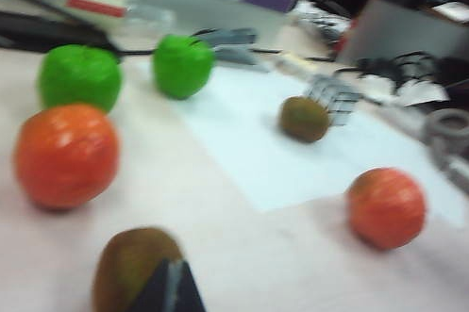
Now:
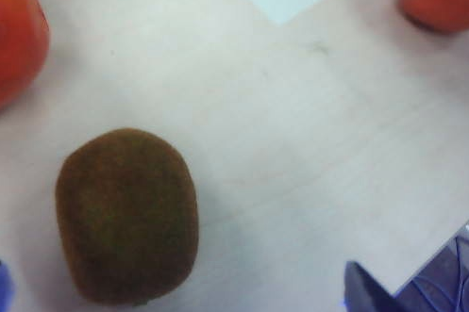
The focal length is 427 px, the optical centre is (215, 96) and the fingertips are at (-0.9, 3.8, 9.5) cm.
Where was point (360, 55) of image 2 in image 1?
[315, 246]
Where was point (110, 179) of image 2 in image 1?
[144, 242]
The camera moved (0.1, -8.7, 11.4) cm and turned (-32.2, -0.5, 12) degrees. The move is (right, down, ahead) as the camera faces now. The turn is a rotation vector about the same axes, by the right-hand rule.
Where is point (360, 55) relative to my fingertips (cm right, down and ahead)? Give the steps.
Same point in image 1: (315, 246)
Lens distortion: small
With the camera's turn undone = (315, 246) rotated by (32.2, 0.5, -12) degrees = (320, -24)
Parallax in y = -24 - 55 = -79 px
Pixels from centre = -24 - 96 = -120 px
Depth = (focal length * move down - pixels from centre * move ahead) / parallax = (427 * (-8.7) - (-120) * 11.4) / (-79) = (-3714.9 - (-1368)) / (-79) = -2346.9 / (-79) = 29.7 cm
Right of the camera = (x - centre x) * depth / focal length = (360 - 215) * 29.7 / 427 = 10.1 cm
Down from the camera = (y - centre y) * depth / focal length = (55 - 96) * 29.7 / 427 = -2.9 cm
Offset = (right, down, depth) - fingertips = (10.1, -2.9, 29.7) - (-0.9, 3.8, 9.5) = (11.0, -6.7, 20.2) cm
Between the fingers? no
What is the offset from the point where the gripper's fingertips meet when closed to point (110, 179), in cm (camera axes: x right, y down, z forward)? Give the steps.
Same point in image 1: (144, 242)
Lens distortion: small
With the camera's turn undone = (144, 242) rotated by (32.2, 0.5, -12) degrees = (156, 8)
Parallax in y = 8 - 179 = -171 px
Pixels from centre = 8 - 96 = -88 px
Depth = (focal length * move down - pixels from centre * move ahead) / parallax = (427 * (-8.7) - (-88) * 11.4) / (-171) = (-3714.9 - (-1003.2)) / (-171) = -2711.7 / (-171) = 15.9 cm
Right of the camera = (x - centre x) * depth / focal length = (110 - 215) * 15.9 / 427 = -3.9 cm
Down from the camera = (y - centre y) * depth / focal length = (179 - 96) * 15.9 / 427 = 3.1 cm
Offset = (right, down, depth) - fingertips = (-3.9, 3.1, 15.9) - (-0.9, 3.8, 9.5) = (-3.0, -0.7, 6.4) cm
Between the fingers? no
